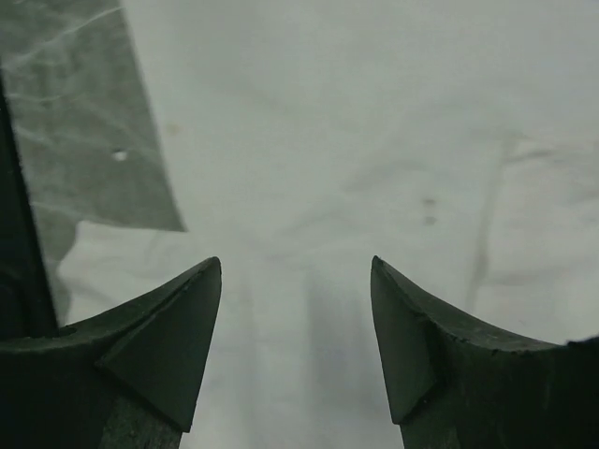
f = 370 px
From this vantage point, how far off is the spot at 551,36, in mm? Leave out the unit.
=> 207
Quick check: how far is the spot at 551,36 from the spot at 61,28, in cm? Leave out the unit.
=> 30.3
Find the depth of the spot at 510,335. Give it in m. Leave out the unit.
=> 0.076
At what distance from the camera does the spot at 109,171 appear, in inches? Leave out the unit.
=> 9.7
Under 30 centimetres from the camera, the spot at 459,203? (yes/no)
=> yes
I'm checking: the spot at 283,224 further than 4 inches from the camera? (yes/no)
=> yes
